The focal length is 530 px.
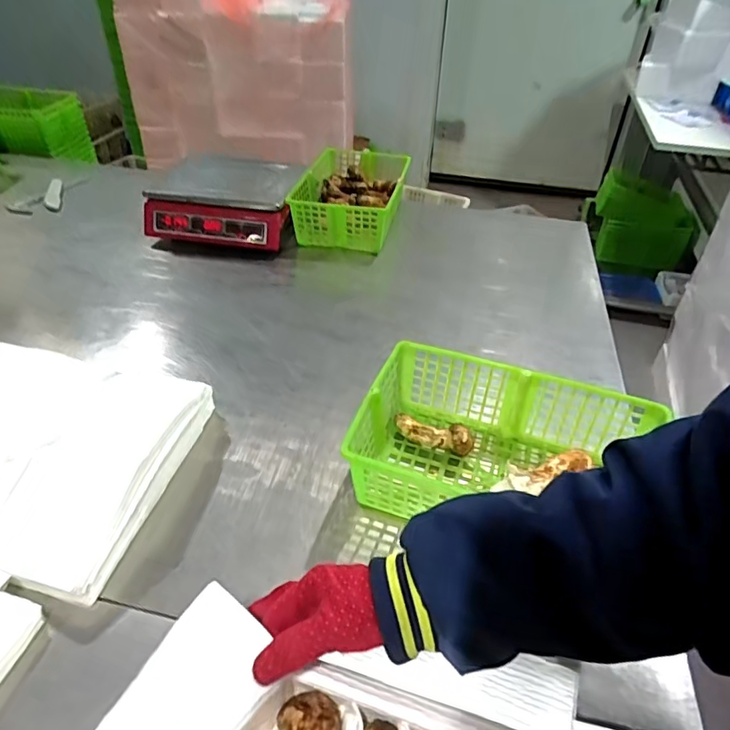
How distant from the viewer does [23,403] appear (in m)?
0.66

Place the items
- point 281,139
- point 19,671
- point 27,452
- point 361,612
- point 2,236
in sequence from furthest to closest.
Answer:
point 281,139, point 2,236, point 27,452, point 19,671, point 361,612

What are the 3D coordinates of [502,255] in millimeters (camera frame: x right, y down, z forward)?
(268, -213, 1032)

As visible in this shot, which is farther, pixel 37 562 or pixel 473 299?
pixel 473 299

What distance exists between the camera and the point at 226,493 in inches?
25.27

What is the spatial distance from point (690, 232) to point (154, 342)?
6.457 feet

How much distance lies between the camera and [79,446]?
0.63 m

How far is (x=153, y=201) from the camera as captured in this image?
1.05m

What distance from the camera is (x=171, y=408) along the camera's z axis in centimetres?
68.0

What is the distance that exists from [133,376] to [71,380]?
7.6cm

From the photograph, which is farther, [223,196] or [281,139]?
[281,139]

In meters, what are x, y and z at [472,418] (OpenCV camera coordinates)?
(0.148, 0.073, 0.729)

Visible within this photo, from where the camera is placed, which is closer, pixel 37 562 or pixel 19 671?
pixel 19 671

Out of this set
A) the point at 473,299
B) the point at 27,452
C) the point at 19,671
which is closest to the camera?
the point at 19,671

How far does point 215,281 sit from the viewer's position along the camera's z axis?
39.63 inches

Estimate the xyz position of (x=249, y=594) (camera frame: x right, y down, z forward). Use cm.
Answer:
(-12.0, 23.9, 54.9)

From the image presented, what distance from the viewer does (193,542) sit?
23.42 inches

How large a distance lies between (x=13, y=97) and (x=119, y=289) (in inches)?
32.11

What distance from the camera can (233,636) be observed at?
38.5 cm

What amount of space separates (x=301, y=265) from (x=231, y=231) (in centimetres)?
15.3

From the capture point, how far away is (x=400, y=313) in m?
0.89

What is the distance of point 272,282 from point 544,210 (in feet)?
5.85

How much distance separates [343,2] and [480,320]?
4.155ft
